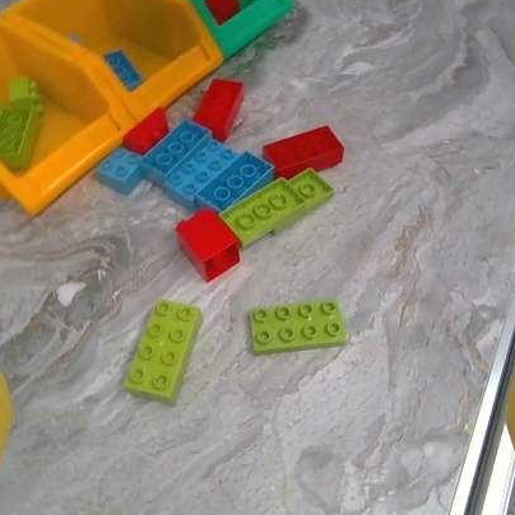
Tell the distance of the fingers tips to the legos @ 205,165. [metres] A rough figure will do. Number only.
0.34
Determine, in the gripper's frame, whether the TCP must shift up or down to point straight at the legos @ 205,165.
down
